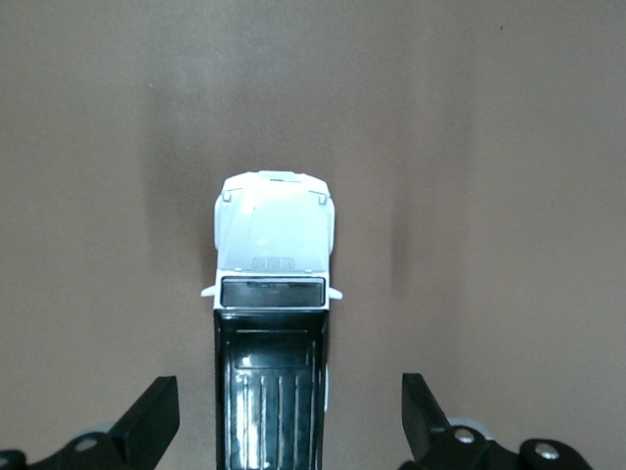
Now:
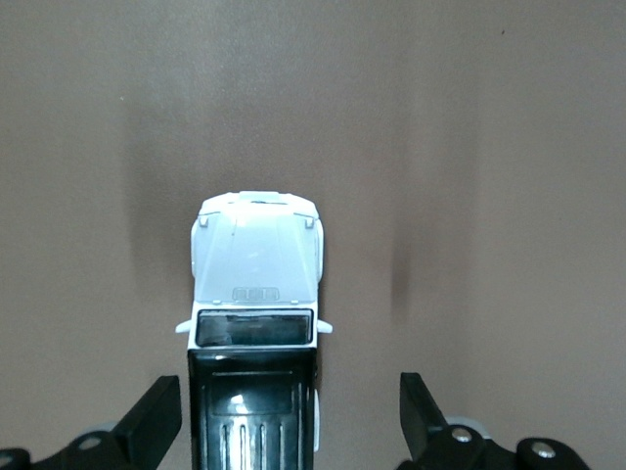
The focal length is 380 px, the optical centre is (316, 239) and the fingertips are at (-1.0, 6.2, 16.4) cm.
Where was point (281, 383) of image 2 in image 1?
[297, 341]
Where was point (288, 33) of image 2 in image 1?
[303, 27]
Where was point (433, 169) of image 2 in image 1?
[435, 154]
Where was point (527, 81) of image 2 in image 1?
[524, 73]
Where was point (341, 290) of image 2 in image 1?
[349, 265]
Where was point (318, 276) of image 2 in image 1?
[329, 249]
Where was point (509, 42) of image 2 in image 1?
[507, 37]
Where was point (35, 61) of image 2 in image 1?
[73, 50]
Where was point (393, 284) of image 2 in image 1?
[396, 261]
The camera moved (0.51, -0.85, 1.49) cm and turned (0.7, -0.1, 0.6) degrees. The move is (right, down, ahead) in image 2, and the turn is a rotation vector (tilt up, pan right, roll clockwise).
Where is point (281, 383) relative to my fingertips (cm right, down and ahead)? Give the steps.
Same point in image 1: (297, 341)
Lens distortion: small
Without the rotation = (297, 341) rotated by (-0.7, 0.1, -0.6) degrees = (299, 346)
Disparity in y = 346 - 383 = -37 px
Pixels from centre = 346 - 239 = 107 px
Depth = (focal length · move down - pixels from centre · move ahead) / disparity = (380 · (-0.85) - 107 · 1.49) / (-37) = (-323 - 159.43) / (-37) = -482.43 / (-37) = 13.0 cm
Right of the camera = (x - centre x) · depth / focal length = (281 - 316) · 13.0 / 380 = -1.2 cm
Down from the camera = (y - centre y) · depth / focal length = (383 - 239) · 13.0 / 380 = 4.9 cm
From the fingertips = (right, down, depth) - fingertips = (-1.2, 4.9, 13.0) - (-1.0, 6.2, 16.4) = (-0.2, -1.3, -3.4) cm
Between the fingers? maybe
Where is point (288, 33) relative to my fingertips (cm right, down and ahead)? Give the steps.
Same point in image 1: (303, 27)
Lens distortion: small
Without the rotation = (303, 27) rotated by (-0.7, 0.1, -0.6) degrees = (302, 33)
Disparity in x = 302 - 288 = 14 px
Pixels from centre = 302 - 316 = -14 px
Depth = (focal length · move right - pixels from centre · move ahead) / disparity = (380 · 0.51 - (-14) · 1.49) / 14 = (193.8 - (-20.86)) / 14 = 214.66 / 14 = 15.3 cm
Right of the camera = (x - centre x) · depth / focal length = (288 - 316) · 15.3 / 380 = -1.1 cm
Down from the camera = (y - centre y) · depth / focal length = (33 - 239) · 15.3 / 380 = -8.3 cm
From the fingertips = (right, down, depth) - fingertips = (-1.1, -8.3, 15.3) - (-1.0, 6.2, 16.4) = (-0.1, -14.5, -1.1) cm
Between the fingers? no
